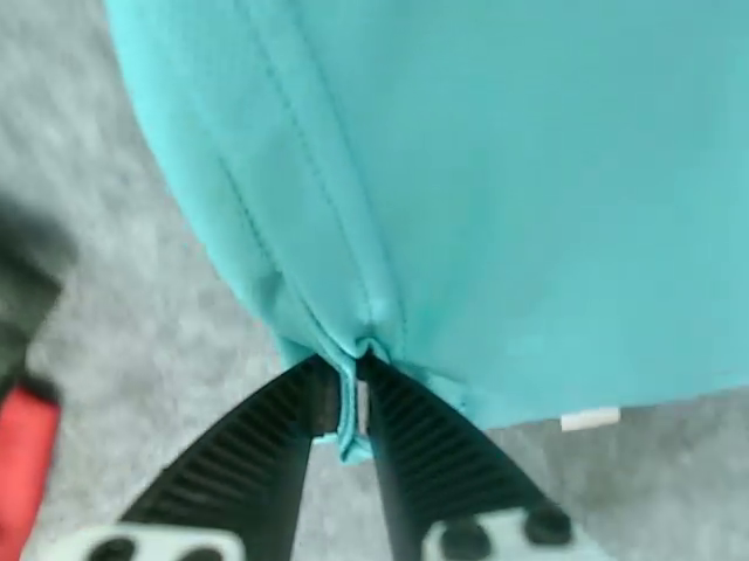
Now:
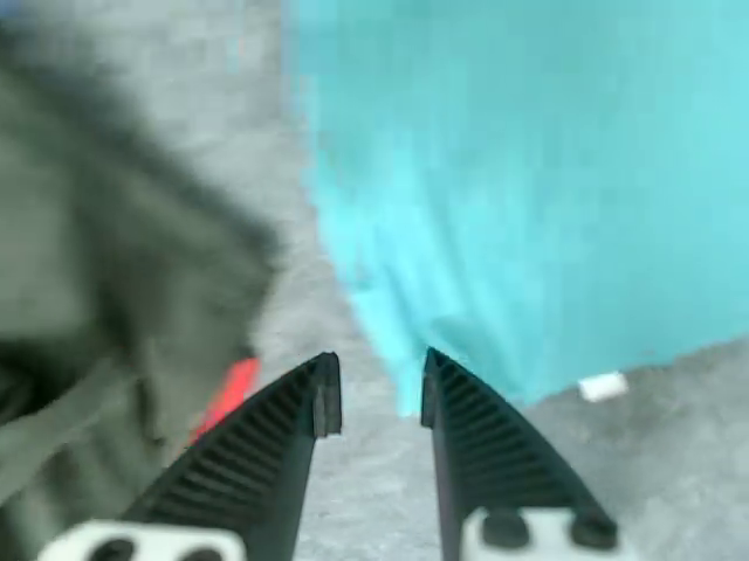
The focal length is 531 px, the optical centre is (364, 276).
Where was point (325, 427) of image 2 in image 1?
on the gripper
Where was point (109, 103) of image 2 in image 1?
out of view
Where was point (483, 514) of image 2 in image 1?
on the gripper
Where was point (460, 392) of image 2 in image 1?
on the gripper
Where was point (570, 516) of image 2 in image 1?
on the gripper
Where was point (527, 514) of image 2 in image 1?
on the gripper
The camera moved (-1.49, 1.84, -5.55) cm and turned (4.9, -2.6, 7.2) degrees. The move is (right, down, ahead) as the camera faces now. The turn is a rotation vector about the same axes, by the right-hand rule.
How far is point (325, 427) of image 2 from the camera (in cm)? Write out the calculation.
Match in image 1: it moves with the camera, so can't triangulate
Depth by eye ≈ 12.1 cm
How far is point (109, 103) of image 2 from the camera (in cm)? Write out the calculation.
Match in image 1: out of view, so can't triangulate
Depth by eye ≈ 13.9 cm
